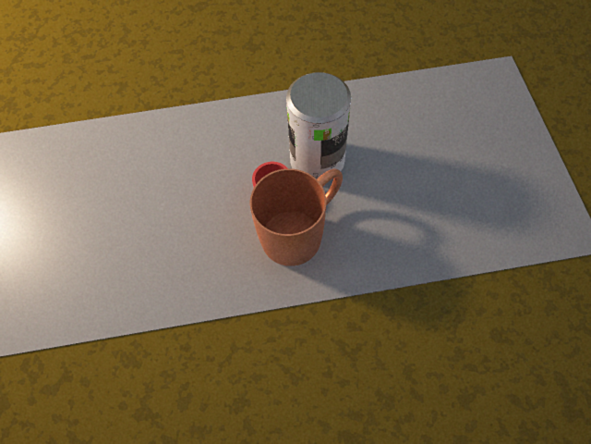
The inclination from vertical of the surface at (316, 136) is 0 degrees.
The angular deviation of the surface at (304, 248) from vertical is 2 degrees.
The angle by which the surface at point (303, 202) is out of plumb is 3 degrees.
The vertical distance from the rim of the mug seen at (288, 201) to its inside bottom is 8.3 centimeters.
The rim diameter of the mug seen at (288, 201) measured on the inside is 7.2 centimeters.
